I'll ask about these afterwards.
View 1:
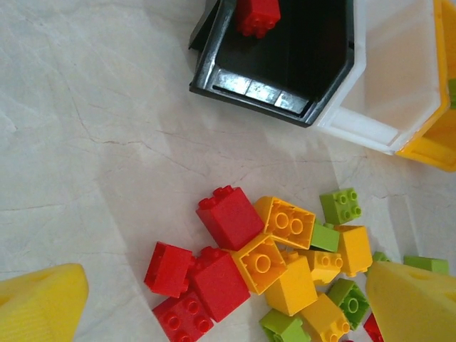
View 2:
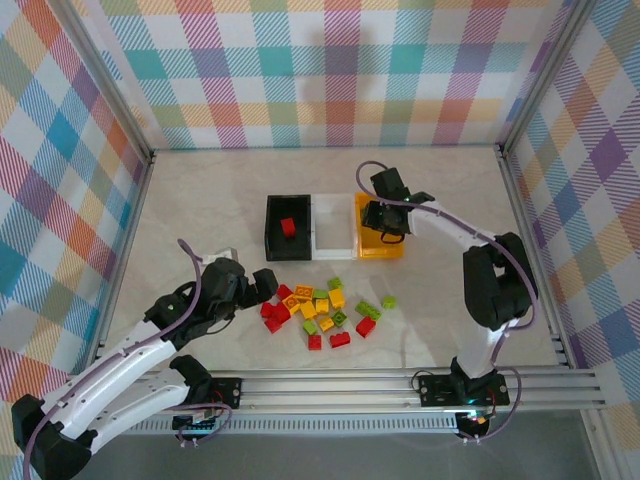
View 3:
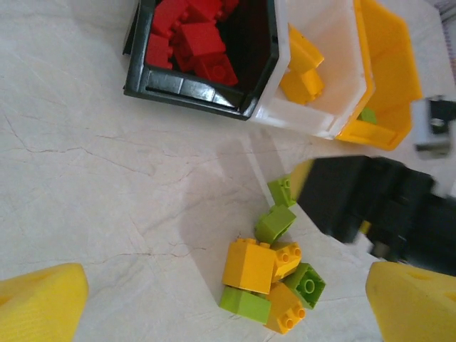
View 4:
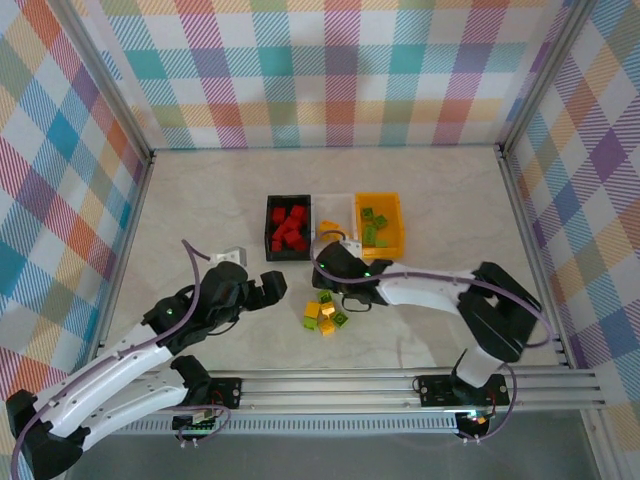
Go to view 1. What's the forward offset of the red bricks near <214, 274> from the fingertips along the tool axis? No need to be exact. About 8 cm, forward only.
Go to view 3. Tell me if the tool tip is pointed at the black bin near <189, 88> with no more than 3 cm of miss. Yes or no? no
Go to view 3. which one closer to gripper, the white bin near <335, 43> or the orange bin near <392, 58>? The white bin is the nearer one.
